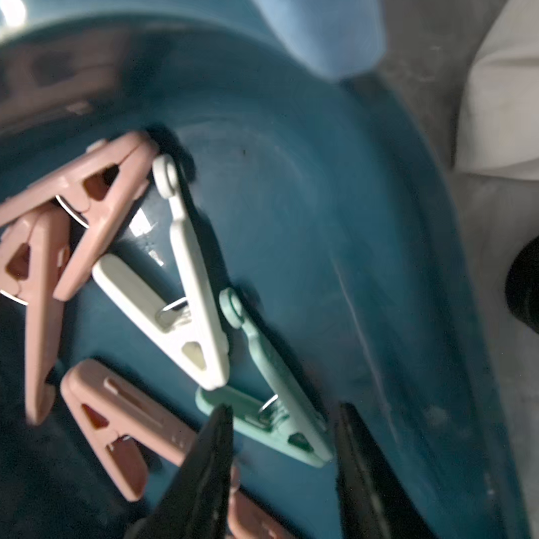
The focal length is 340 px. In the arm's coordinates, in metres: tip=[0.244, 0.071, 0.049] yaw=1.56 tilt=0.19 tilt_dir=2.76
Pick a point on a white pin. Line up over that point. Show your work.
White pin: pixel (186, 333)
Spot straight below the gripper: (270, 355)
Gap right in the image ≈ -0.030 m
Gap up in the image ≈ 0.010 m
Image right, in the arm's axes = (cos(yaw), sin(yaw)) = (cos(1.56), sin(1.56)) = (0.011, 1.000)
Image up, in the arm's axes = (-sin(yaw), cos(yaw)) = (-1.000, 0.011)
Move = gap right × image right + gap up × image up = -0.030 × (0.011, 1.000) + 0.010 × (-1.000, 0.011) = (-0.010, -0.030) m
Goal = tip + move = (0.244, 0.071) + (-0.010, -0.030) = (0.234, 0.041) m
Length of the move = √((-0.010)² + (-0.030)²) = 0.032 m
Lined up to begin with (within 0.02 m)? 0.032 ≥ 0.02, so no
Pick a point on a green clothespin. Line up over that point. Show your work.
Green clothespin: pixel (283, 422)
Spot straight below the gripper: (270, 355)
Gap right in the image ≈ 0.004 m
Gap up in the image ≈ -0.029 m
Image right, in the arm's axes = (cos(yaw), sin(yaw)) = (cos(1.56), sin(1.56)) = (0.011, 1.000)
Image up, in the arm's axes = (-sin(yaw), cos(yaw)) = (-1.000, 0.011)
Move = gap right × image right + gap up × image up = 0.004 × (0.011, 1.000) + (-0.029) × (-1.000, 0.011) = (0.029, 0.004) m
Goal = tip + move = (0.244, 0.071) + (0.029, 0.004) = (0.273, 0.075) m
Length of the move = √(0.029² + 0.004²) = 0.029 m
Lined up to begin with (within 0.02 m)? 0.029 ≥ 0.02, so no
